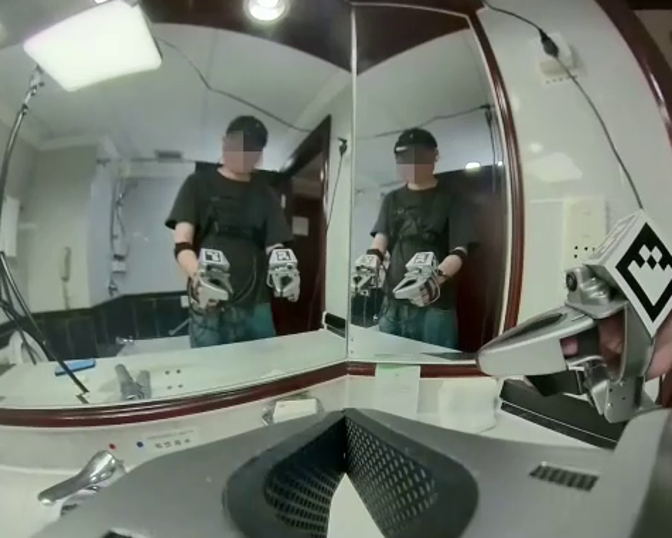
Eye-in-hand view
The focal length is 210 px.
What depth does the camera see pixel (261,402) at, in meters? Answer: 0.321 meters
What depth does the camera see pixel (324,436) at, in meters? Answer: 0.074 meters
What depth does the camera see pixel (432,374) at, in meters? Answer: 0.396 meters
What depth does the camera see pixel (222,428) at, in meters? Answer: 0.282 meters
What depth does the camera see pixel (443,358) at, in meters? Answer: 0.406 meters
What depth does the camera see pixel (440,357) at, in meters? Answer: 0.408 meters
